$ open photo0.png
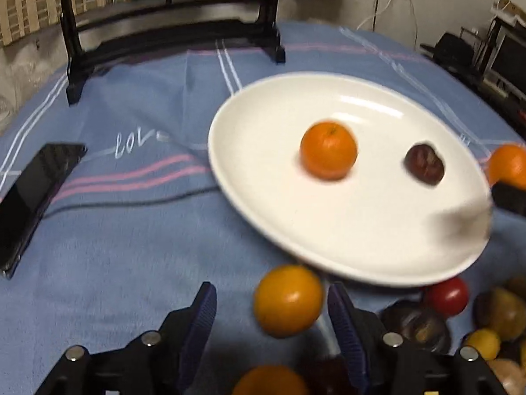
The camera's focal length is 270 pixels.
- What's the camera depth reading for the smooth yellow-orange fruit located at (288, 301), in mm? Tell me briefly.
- That's 124 mm.
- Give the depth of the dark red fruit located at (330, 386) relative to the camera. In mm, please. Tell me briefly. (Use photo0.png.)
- That's 103 mm.
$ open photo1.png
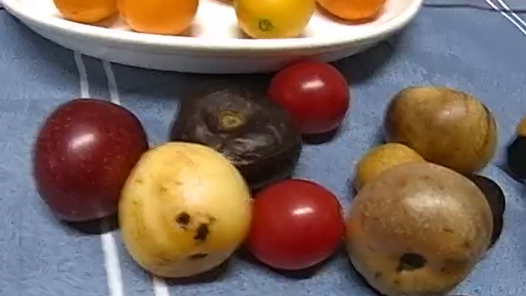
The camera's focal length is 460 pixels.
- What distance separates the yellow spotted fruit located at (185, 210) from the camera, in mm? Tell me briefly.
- Close to 116 mm.
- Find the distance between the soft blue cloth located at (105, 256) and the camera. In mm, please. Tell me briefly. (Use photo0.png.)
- Close to 160 mm.
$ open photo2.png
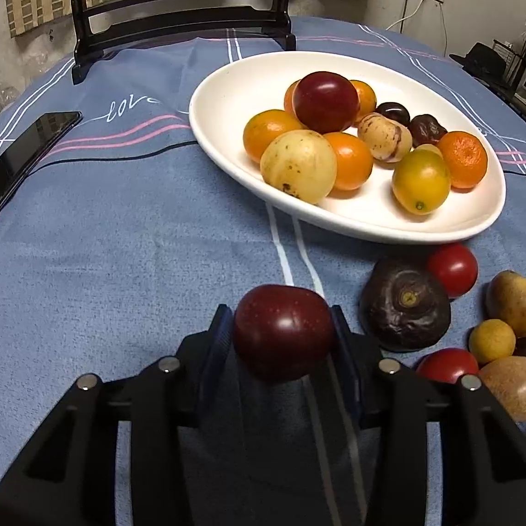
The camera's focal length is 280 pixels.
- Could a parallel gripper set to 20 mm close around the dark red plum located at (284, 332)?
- no
